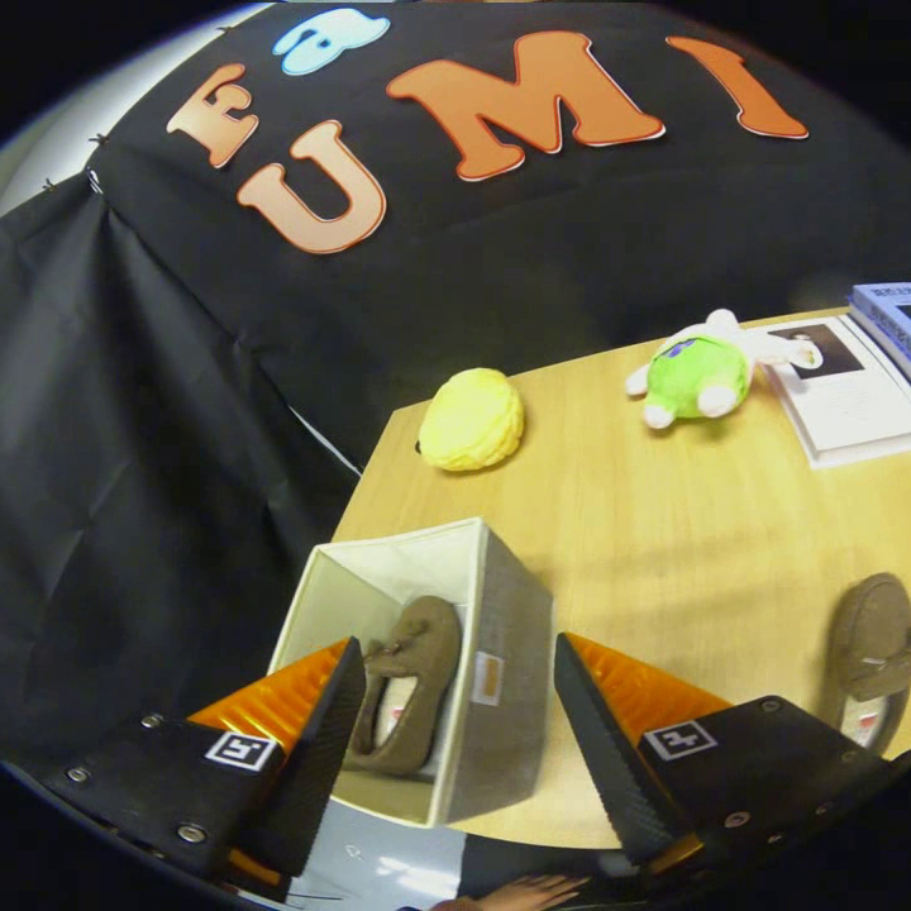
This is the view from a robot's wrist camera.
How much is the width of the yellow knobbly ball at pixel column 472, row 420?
About 144 millimetres.

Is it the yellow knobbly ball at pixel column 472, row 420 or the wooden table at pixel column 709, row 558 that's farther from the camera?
The yellow knobbly ball.

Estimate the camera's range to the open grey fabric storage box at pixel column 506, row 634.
About 274 millimetres.

